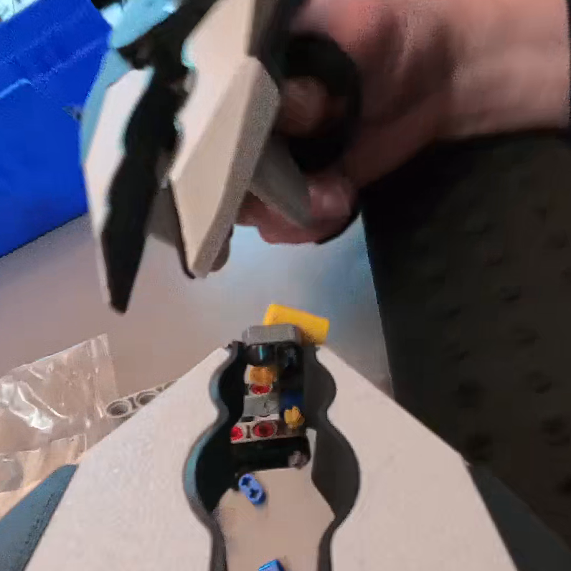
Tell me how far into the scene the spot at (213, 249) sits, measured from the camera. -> Depth: 0.162 m.
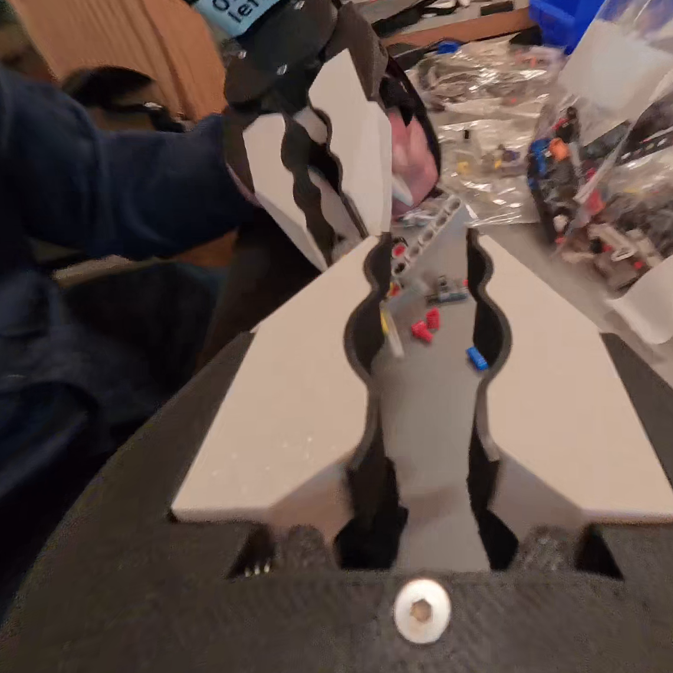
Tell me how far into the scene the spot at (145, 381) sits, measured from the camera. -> Depth: 0.474 m.
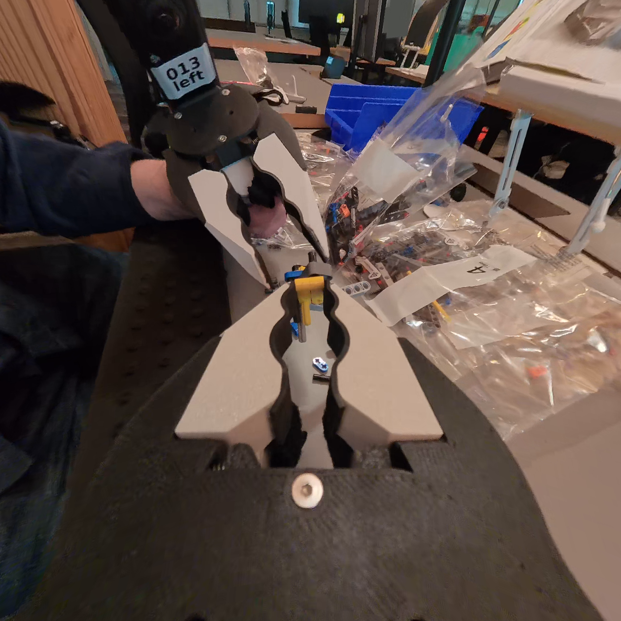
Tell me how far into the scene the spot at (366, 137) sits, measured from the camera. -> Depth: 0.554 m.
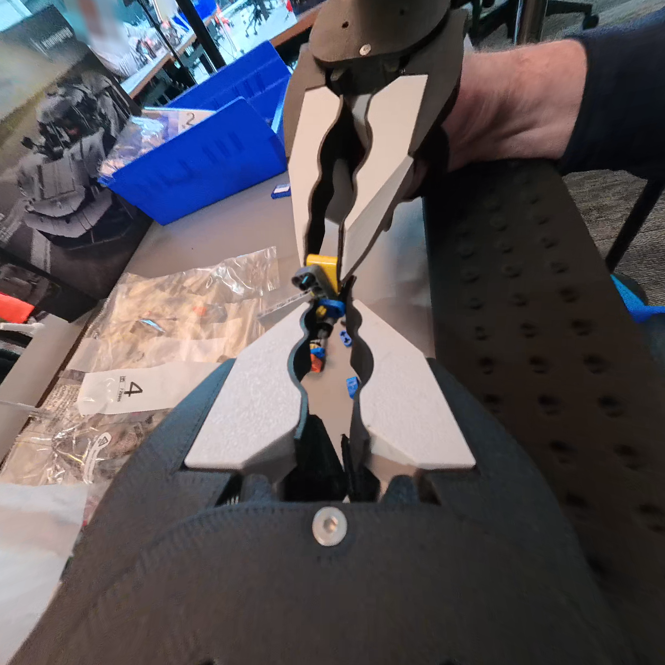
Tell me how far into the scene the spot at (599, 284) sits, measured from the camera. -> Depth: 0.158 m.
